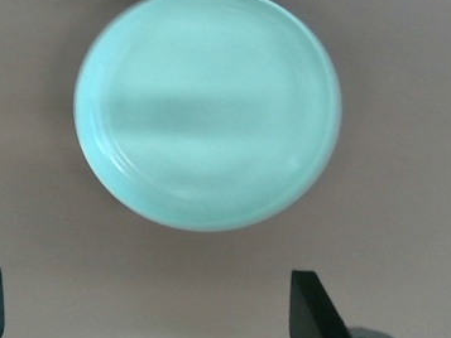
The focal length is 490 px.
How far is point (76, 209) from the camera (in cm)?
42.6
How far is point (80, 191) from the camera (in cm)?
42.0
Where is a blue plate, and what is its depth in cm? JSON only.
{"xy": [207, 96], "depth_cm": 38.1}
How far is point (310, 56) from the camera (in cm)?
35.9
